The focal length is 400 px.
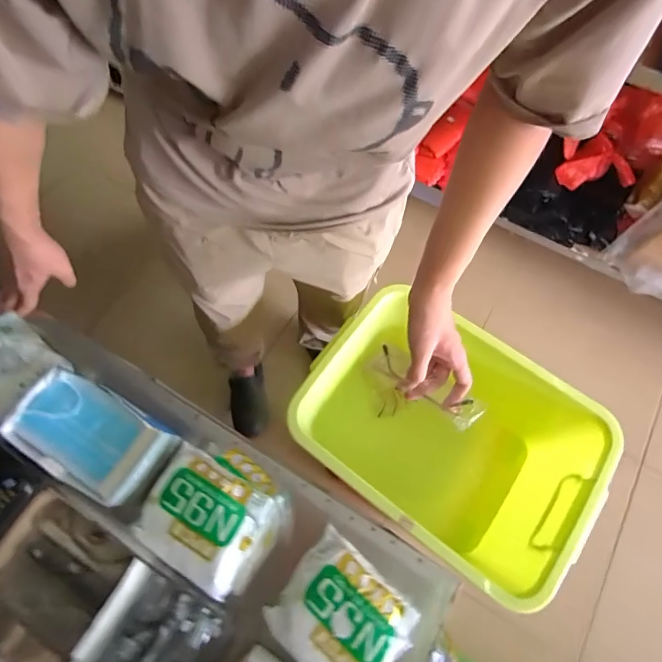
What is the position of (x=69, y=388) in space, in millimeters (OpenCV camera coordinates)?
(-348, 76, 532)

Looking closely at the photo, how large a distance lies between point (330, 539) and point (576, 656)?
1.13m

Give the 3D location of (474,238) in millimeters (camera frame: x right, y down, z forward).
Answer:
(161, -104, 450)

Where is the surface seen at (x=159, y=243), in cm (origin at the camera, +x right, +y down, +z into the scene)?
(-66.5, -33.7, 154.6)

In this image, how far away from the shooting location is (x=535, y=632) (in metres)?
1.13

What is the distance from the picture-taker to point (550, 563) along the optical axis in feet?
2.05

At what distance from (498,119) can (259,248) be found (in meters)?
0.39

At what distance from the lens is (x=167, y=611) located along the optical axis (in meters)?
0.47

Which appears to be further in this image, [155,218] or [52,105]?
[155,218]

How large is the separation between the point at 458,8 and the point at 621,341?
1.66m

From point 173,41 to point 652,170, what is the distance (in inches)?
58.99

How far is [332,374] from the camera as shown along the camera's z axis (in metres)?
0.90

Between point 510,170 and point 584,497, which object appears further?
point 584,497

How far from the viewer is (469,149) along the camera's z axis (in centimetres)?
43.6

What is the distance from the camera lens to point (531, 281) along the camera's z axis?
5.740 ft

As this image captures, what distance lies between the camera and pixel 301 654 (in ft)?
1.41

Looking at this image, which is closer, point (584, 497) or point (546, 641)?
point (584, 497)

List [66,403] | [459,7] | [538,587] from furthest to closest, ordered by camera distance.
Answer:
[538,587] > [66,403] > [459,7]

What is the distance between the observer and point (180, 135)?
476mm

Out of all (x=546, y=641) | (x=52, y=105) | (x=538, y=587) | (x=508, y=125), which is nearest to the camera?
(x=52, y=105)

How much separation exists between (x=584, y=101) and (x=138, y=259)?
4.846ft

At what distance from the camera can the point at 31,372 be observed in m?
0.55

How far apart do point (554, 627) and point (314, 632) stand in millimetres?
1108
